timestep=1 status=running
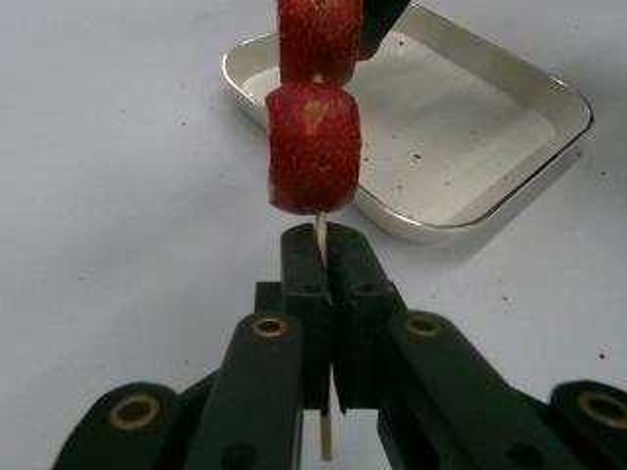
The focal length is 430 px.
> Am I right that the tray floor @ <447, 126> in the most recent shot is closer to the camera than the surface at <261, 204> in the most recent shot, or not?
no
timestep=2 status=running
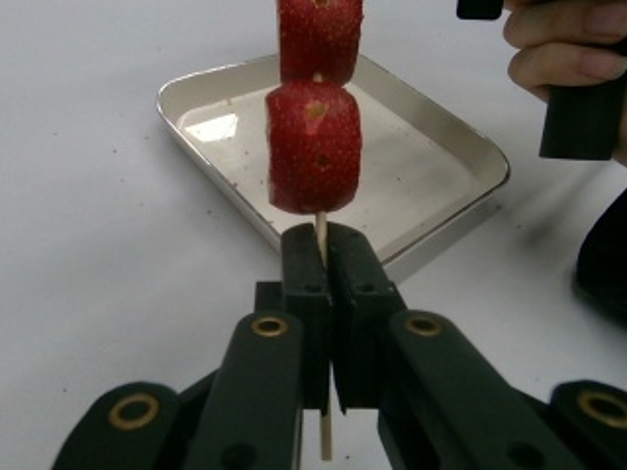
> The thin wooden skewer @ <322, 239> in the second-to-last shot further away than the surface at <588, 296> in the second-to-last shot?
no
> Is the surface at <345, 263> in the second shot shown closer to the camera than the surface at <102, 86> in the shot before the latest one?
yes
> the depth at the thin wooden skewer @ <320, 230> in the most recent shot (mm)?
98
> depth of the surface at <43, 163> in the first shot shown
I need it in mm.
176
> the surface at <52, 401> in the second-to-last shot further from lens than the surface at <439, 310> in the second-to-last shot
no
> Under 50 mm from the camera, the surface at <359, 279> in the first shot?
no
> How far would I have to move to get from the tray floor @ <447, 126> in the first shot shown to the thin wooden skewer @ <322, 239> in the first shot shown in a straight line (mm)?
158
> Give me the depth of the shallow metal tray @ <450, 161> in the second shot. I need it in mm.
255
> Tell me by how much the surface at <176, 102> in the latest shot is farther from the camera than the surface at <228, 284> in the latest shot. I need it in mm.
56
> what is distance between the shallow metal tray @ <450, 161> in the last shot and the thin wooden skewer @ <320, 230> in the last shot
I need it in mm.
179
